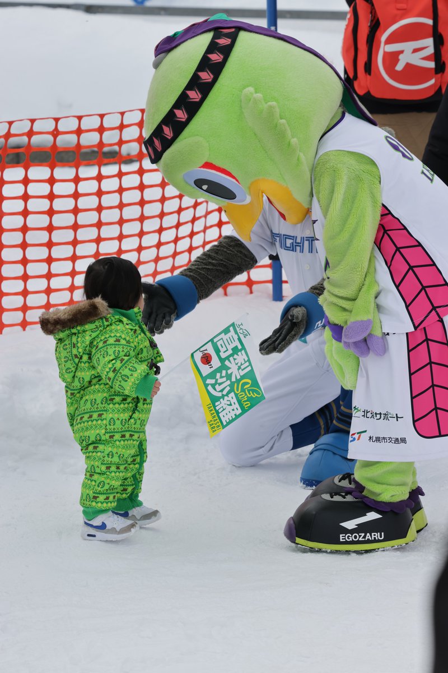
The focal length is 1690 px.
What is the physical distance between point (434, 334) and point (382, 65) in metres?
3.73

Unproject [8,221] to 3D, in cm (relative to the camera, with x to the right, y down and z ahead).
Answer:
(-158, -84, 1234)

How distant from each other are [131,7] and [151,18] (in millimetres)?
351

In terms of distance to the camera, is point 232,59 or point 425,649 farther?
point 232,59

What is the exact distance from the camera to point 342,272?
13.8 ft

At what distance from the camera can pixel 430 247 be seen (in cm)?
428

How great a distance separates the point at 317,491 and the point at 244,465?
1.61 meters

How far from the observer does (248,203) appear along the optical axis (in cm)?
467

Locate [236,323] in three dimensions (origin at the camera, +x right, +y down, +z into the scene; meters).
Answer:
(0.04, -0.04, 4.96)

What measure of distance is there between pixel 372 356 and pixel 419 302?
204 millimetres

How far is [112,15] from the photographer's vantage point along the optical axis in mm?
21266

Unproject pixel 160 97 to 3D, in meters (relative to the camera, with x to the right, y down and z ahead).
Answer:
(-0.16, -0.61, 4.32)

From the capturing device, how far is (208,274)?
590 centimetres

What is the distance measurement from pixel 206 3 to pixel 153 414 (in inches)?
578

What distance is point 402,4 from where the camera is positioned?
767cm

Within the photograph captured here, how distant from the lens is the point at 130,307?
503 centimetres

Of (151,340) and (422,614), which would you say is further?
(151,340)

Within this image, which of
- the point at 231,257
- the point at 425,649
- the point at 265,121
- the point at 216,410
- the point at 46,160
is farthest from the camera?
the point at 46,160

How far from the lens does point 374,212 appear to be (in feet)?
13.6

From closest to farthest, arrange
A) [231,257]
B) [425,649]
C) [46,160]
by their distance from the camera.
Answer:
[425,649] → [231,257] → [46,160]

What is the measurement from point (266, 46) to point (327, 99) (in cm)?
21

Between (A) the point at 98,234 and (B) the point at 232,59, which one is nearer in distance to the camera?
(B) the point at 232,59

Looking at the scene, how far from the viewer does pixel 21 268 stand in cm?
1037
